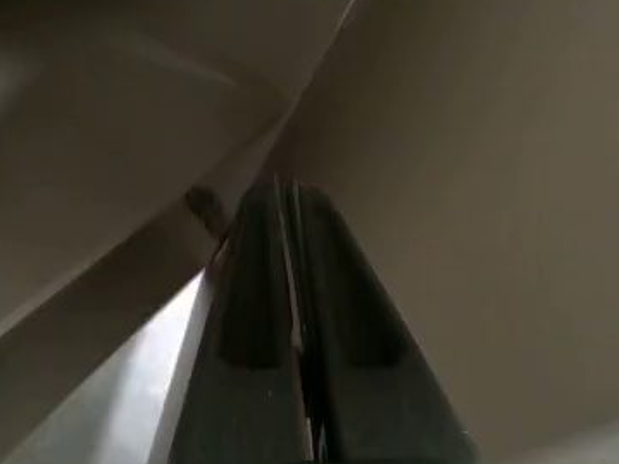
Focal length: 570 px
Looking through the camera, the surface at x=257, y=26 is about 0.494 m away.
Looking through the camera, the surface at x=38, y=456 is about 0.615 m away.
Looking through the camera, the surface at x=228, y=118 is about 0.487 m away.
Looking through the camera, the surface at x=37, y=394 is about 0.541 m away.
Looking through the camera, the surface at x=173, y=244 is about 0.723 m away.
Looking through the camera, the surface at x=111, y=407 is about 0.683 m away.
